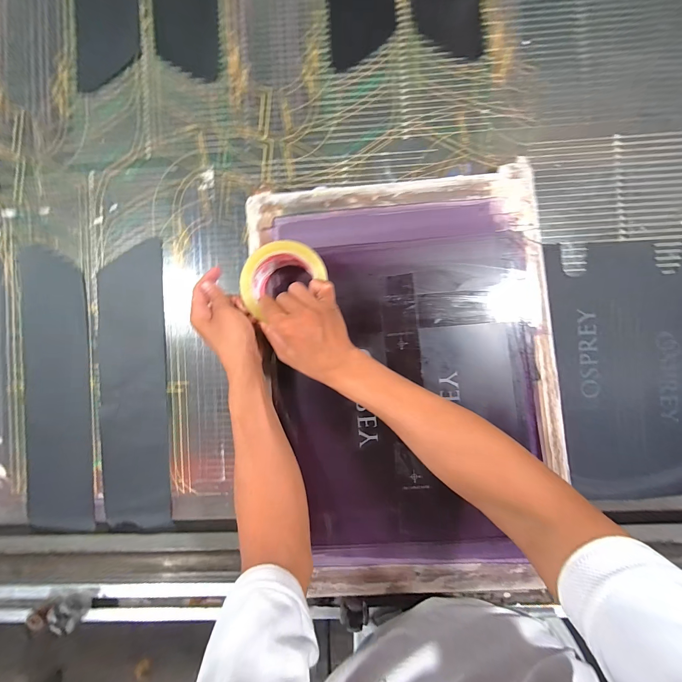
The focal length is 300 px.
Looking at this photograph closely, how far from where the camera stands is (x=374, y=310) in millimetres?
411

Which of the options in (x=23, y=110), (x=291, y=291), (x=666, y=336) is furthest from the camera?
(x=23, y=110)

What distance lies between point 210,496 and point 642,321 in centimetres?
68.6

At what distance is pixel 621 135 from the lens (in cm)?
42.9

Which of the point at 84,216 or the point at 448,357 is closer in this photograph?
the point at 448,357

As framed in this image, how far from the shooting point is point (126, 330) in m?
0.459

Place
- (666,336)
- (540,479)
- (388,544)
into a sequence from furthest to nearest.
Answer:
(666,336)
(388,544)
(540,479)

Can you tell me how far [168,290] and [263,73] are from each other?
365mm

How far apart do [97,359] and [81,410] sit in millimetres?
117

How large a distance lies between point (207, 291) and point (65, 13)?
0.548m

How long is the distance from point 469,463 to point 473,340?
0.615 feet

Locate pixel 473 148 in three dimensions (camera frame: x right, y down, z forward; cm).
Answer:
(19.7, -28.5, 44.3)

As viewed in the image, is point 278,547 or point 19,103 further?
point 19,103

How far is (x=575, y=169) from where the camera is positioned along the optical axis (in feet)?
1.446

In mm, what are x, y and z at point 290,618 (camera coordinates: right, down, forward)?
(-45, 245, 264)

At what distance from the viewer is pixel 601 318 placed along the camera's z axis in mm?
432

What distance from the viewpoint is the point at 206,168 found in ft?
1.516

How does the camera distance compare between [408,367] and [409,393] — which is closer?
[409,393]

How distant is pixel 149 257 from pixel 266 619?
1.575 feet

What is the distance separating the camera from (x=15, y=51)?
1.588 ft

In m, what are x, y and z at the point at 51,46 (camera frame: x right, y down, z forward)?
(-0.461, -0.469, 0.477)

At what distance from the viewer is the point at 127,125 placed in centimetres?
46.8

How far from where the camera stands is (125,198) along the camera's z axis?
1.539 ft
